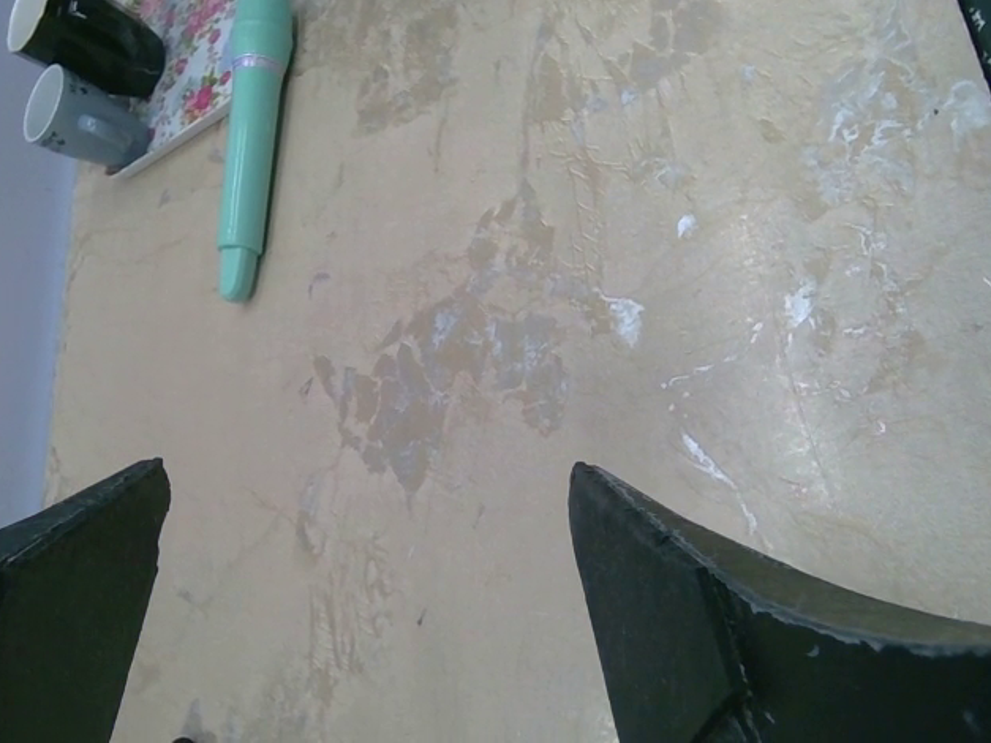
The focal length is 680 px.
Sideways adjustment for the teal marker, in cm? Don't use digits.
Left nine centimetres.
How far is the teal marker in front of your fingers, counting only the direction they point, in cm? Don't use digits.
Forty-two centimetres.
